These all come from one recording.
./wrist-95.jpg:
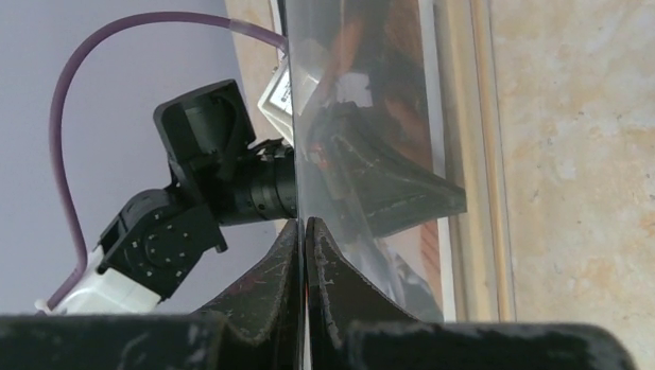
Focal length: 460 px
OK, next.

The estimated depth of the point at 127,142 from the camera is 73.2 cm.
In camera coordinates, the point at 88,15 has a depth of 72.2 cm.
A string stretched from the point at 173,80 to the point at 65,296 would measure 51.3 cm.
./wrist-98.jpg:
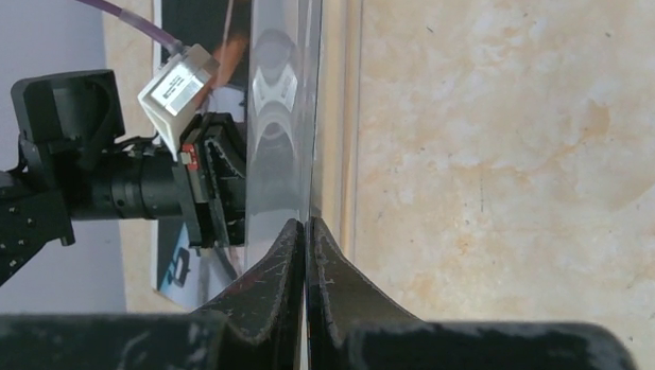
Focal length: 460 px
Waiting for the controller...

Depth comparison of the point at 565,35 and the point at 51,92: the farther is the point at 51,92.
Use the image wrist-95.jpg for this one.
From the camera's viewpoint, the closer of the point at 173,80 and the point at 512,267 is the point at 512,267.
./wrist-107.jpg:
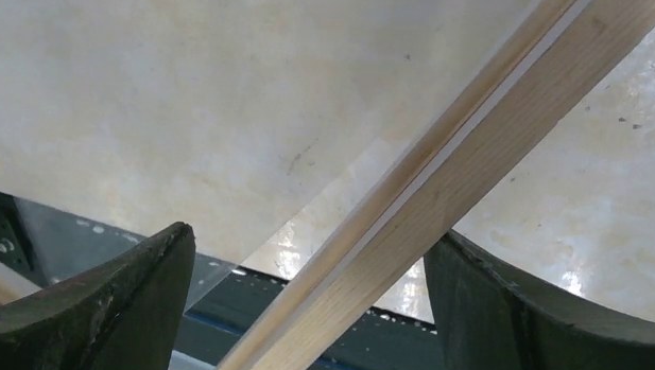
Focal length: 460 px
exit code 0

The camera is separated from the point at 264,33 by 21.2 cm.
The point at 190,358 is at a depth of 39.5 cm.
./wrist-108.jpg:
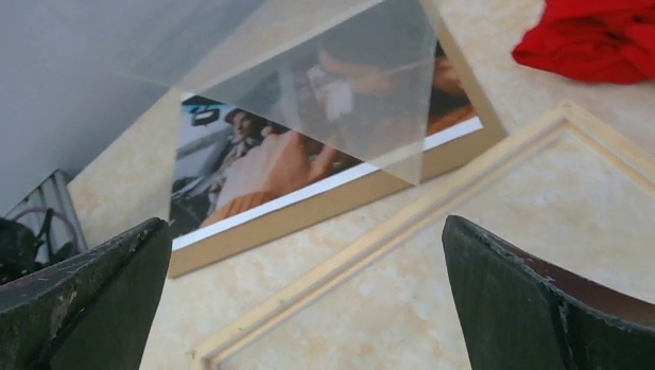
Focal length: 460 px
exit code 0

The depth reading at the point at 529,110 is 45.3 cm.
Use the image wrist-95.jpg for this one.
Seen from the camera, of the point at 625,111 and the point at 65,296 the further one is the point at 65,296.
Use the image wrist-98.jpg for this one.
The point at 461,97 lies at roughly 31.0 cm from the camera.
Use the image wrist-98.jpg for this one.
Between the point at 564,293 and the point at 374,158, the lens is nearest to the point at 564,293.
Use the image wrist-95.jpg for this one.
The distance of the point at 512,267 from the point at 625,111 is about 14.2 cm.
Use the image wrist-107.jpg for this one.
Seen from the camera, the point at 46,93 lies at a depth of 29.7 cm.
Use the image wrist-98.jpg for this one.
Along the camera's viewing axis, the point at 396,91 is 34.6 cm out.
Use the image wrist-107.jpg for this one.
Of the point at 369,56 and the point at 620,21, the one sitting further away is the point at 369,56.
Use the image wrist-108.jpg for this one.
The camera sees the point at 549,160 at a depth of 41.6 cm.
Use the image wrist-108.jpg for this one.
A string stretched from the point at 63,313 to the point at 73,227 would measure 68.0 cm.
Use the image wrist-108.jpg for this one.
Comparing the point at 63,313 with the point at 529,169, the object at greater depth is the point at 529,169.
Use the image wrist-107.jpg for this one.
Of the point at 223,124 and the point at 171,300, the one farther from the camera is the point at 223,124.
